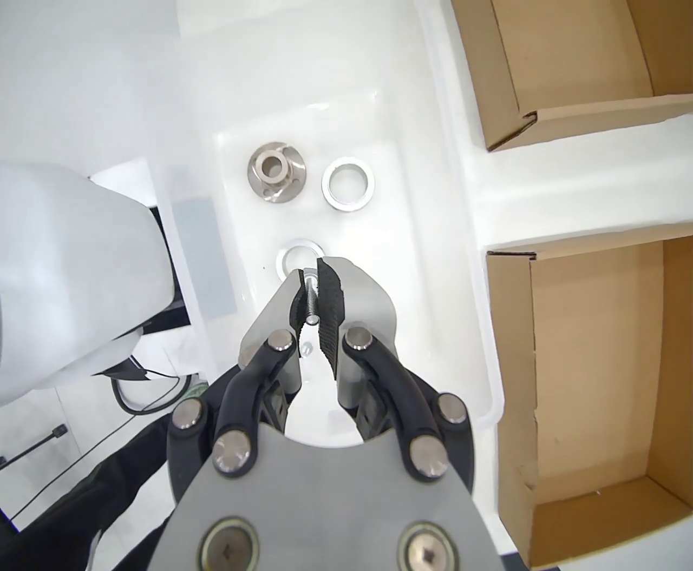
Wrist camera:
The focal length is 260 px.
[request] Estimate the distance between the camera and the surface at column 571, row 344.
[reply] Approx. 0.26 metres.
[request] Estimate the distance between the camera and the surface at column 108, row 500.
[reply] Approx. 0.59 metres.
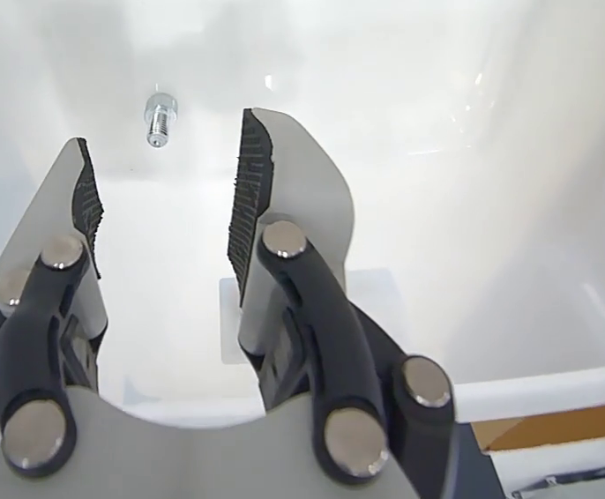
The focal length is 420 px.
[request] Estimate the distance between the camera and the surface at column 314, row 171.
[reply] Approx. 0.10 metres.
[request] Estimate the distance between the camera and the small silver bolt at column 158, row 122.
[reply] Approx. 0.14 metres.
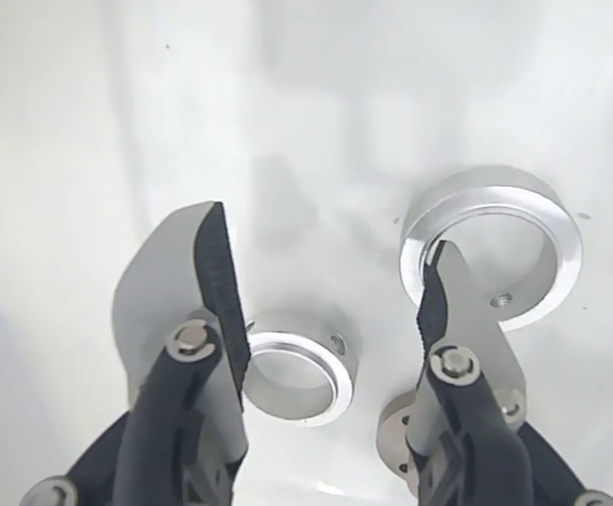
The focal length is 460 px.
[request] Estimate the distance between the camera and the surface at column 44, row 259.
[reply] Approx. 0.19 metres.
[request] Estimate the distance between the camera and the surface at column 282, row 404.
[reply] Approx. 0.18 metres.
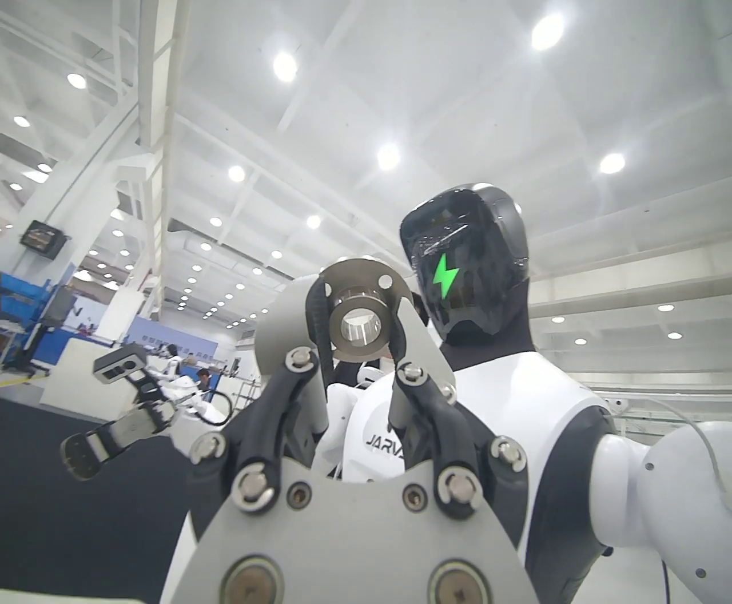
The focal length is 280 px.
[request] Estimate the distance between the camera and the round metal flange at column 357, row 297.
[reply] Approx. 0.12 metres.
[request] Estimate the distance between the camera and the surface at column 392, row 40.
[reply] Approx. 3.17 metres.
